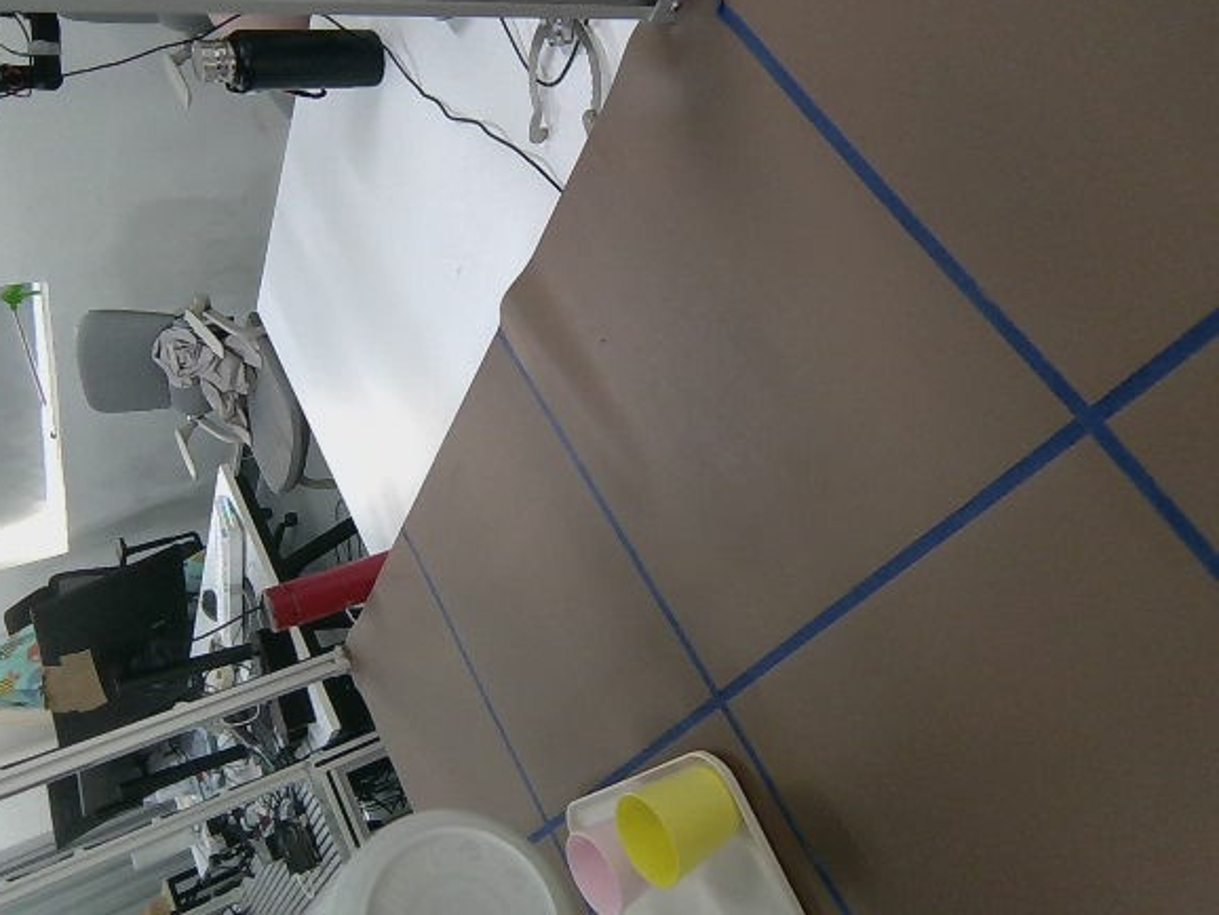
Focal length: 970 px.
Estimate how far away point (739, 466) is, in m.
0.71
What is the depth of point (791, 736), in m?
0.73
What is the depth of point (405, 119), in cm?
123.0
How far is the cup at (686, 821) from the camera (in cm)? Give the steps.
Real span ≈ 9.6 cm
Endpoints: (628, 851), (733, 798)
Apparent span = √((733 − 628)² + (851 − 798)²) = 118 px
Distance from the camera = focal length × real span ÷ apparent span = 970 × 9.6 ÷ 118 = 78.9 cm
